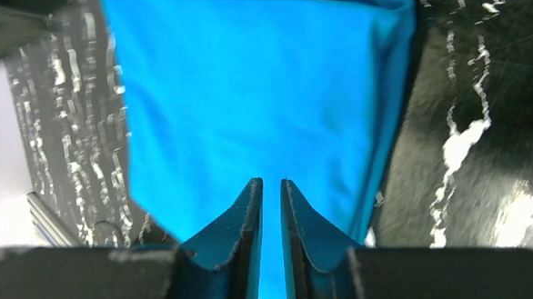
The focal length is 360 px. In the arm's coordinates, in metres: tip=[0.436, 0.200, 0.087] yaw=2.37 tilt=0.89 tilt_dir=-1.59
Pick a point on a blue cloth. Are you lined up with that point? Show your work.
Blue cloth: at (267, 74)
Where the gripper would land if lowered straight down: (334, 157)
Error right in the picture ≈ -0.040 m
Error up in the picture ≈ 0.041 m
Picture right, in the arm's axes = (cos(yaw), sin(yaw)) = (cos(2.37), sin(2.37)) = (-0.717, 0.697)
Picture up, in the arm's axes = (-sin(yaw), cos(yaw)) = (-0.697, -0.717)
Move = error right × picture right + error up × picture up = -0.040 × (-0.717, 0.697) + 0.041 × (-0.697, -0.717) = (0.000, -0.057) m
New position = tip + move = (0.436, 0.200) + (0.000, -0.057) = (0.436, 0.143) m
Length of the move = √(0.000² + (-0.057)²) = 0.057 m
Lined up (within 0.02 m)? 0.057 ≥ 0.02, so no
